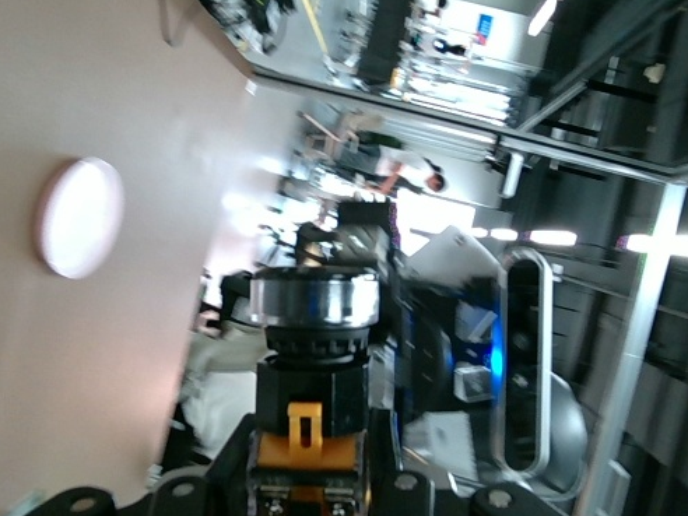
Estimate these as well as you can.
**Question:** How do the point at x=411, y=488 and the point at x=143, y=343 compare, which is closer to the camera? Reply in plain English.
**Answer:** Between the point at x=143, y=343 and the point at x=411, y=488, the nearer to the camera turns out to be the point at x=411, y=488.

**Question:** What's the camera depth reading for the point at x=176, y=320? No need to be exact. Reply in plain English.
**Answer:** Relative to the camera, the point at x=176, y=320 sits at a depth of 1428 mm.

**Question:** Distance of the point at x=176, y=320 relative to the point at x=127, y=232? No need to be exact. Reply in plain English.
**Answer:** The point at x=176, y=320 lies at a distance from the point at x=127, y=232 of about 454 mm.

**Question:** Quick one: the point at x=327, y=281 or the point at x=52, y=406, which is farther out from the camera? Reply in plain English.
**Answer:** As for the point at x=52, y=406 and the point at x=327, y=281, the farther away is the point at x=52, y=406.

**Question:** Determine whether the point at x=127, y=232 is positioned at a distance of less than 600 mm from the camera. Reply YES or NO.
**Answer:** NO.

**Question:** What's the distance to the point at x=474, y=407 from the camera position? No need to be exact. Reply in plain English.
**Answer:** The distance from the camera to the point at x=474, y=407 comes out to 238 mm.

